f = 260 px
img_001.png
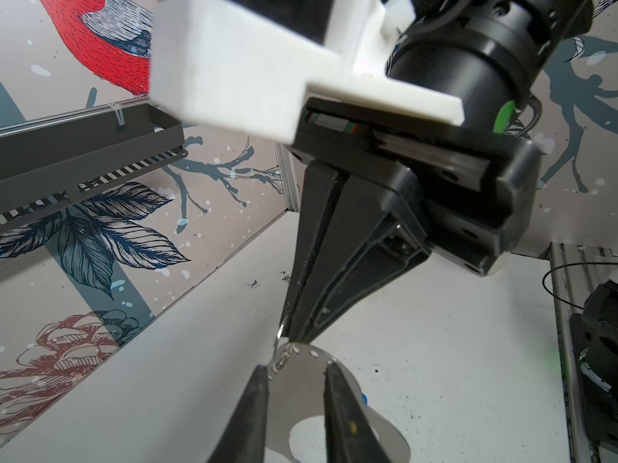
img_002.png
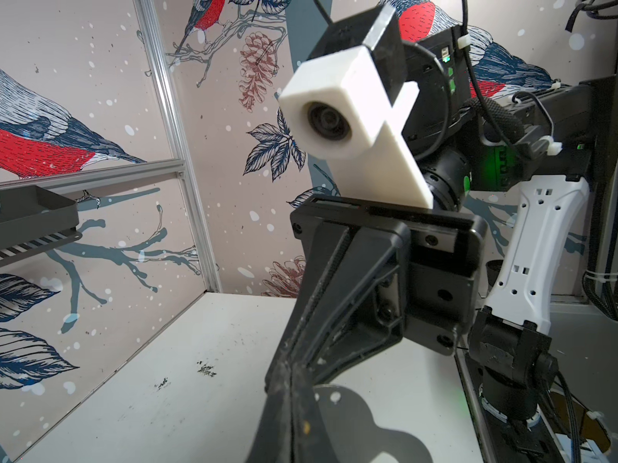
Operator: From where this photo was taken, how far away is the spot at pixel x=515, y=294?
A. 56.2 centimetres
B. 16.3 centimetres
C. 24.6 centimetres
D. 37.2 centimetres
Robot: D
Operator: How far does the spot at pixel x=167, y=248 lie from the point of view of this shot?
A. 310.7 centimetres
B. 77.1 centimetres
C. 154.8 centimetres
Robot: B
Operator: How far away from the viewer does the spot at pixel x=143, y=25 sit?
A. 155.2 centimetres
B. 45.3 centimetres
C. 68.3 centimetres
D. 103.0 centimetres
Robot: C
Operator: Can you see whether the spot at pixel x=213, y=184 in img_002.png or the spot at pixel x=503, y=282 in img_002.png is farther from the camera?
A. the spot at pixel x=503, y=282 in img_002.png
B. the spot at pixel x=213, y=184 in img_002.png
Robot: B
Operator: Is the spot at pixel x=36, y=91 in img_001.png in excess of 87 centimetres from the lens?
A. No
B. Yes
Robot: A
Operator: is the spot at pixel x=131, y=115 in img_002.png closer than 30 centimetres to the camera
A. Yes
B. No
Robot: B
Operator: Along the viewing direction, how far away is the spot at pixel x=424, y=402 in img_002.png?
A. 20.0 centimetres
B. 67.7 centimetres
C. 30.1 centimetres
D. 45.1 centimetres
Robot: D
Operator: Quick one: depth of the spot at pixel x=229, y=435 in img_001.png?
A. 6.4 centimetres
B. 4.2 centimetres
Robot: A
